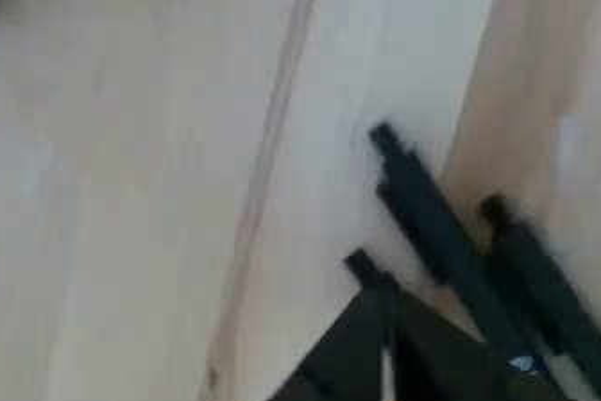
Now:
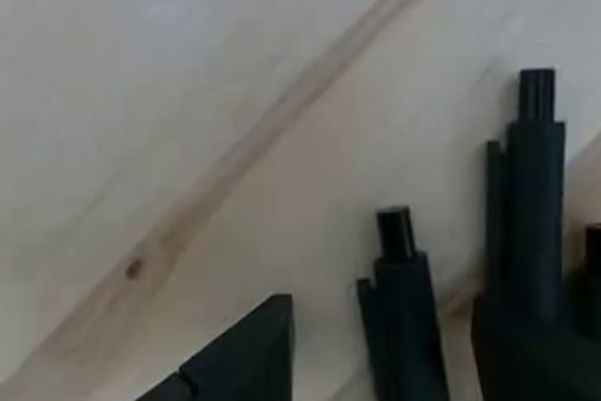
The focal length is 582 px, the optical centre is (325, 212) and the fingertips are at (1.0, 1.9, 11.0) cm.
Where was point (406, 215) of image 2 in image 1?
[361, 252]
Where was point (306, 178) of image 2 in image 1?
[283, 264]
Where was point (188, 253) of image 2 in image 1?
[239, 347]
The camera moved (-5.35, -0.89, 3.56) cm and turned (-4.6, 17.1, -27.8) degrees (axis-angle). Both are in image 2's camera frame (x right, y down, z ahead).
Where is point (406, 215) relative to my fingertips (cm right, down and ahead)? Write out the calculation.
Same point in image 1: (361, 252)
Lens distortion: small
Without the rotation = (361, 252) rotated by (4.6, -17.1, 27.8) degrees = (179, 177)
Parallax in x = 179 - 406 = -227 px
Pixels from centre = 179 - 325 = -146 px
Depth = (focal length * move right - pixels from centre * move ahead) / parallax = (582 * (-5.35) - (-146) * 3.56) / (-227) = (-3113.7 - (-519.76)) / (-227) = -2593.94 / (-227) = 11.4 cm
Right of the camera = (x - centre x) * depth / focal length = (406 - 325) * 11.4 / 582 = 1.6 cm
Down from the camera = (y - centre y) * depth / focal length = (215 - 212) * 11.4 / 582 = 0.1 cm
From the fingertips = (right, down, depth) - fingertips = (1.6, 0.1, 11.4) - (1.0, 1.9, 11.0) = (0.6, -1.8, 0.4) cm
Between the fingers? maybe
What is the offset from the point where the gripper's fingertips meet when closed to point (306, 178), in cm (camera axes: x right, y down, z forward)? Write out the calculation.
Same point in image 1: (283, 264)
Lens distortion: small
Without the rotation = (283, 264) rotated by (4.6, -17.1, 27.8) degrees = (96, 150)
Parallax in x = 96 - 306 = -210 px
Pixels from centre = 96 - 325 = -229 px
Depth = (focal length * move right - pixels from centre * move ahead) / parallax = (582 * (-5.35) - (-229) * 3.56) / (-210) = (-3113.7 - (-815.24)) / (-210) = -2298.46 / (-210) = 10.9 cm
Right of the camera = (x - centre x) * depth / focal length = (306 - 325) * 10.9 / 582 = -0.4 cm
Down from the camera = (y - centre y) * depth / focal length = (178 - 212) * 10.9 / 582 = -0.6 cm
From the fingertips = (right, down, depth) - fingertips = (-0.4, -0.6, 10.9) - (1.0, 1.9, 11.0) = (-1.4, -2.5, -0.1) cm
Between the fingers? no
